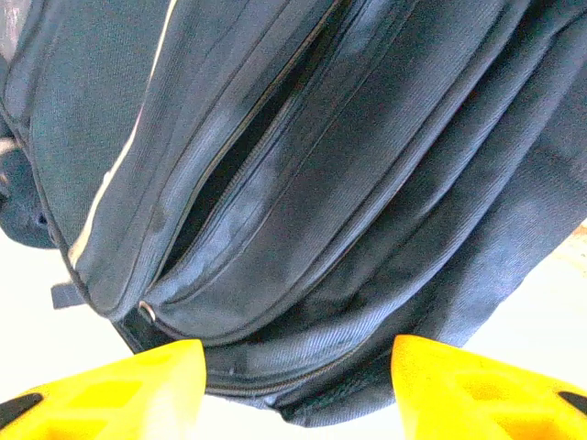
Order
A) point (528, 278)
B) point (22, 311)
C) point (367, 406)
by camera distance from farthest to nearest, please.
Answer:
point (22, 311) > point (528, 278) > point (367, 406)

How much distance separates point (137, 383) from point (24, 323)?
434 millimetres

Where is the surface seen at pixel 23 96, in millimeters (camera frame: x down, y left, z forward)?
(-78, 170, 223)

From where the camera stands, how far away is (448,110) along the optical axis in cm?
9.9

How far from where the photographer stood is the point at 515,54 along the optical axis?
9.8cm

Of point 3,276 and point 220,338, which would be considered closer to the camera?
point 220,338

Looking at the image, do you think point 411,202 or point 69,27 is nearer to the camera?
point 411,202

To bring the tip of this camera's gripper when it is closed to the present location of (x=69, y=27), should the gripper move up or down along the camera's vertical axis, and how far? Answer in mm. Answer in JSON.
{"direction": "up", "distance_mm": 135}

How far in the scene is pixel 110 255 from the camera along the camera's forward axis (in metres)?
0.162

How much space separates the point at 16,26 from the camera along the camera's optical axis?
221mm

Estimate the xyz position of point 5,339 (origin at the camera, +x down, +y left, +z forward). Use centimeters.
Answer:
(14.2, 34.4, 42.3)

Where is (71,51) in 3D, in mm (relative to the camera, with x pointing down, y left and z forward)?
(-88, 116, 184)

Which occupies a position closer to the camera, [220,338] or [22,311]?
[220,338]

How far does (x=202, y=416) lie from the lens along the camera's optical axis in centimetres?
27.6

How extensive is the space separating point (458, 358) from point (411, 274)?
1.59 inches

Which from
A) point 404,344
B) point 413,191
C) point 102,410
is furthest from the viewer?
point 413,191

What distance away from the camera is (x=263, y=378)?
14.0 cm

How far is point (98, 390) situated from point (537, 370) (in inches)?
7.28

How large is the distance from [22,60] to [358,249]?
23.9 cm

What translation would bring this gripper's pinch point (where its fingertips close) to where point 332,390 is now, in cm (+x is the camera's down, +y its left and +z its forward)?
(3.2, -1.4, 4.8)

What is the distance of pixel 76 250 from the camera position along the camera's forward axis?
185mm

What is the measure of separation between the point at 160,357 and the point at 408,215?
0.081 meters

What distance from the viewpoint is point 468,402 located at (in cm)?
6.0

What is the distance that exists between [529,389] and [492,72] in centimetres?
8.2

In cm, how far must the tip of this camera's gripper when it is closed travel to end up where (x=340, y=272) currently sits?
3.9

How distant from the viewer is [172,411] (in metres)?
0.073

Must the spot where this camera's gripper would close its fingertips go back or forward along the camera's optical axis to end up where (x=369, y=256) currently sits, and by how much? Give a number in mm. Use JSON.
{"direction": "forward", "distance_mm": 27}
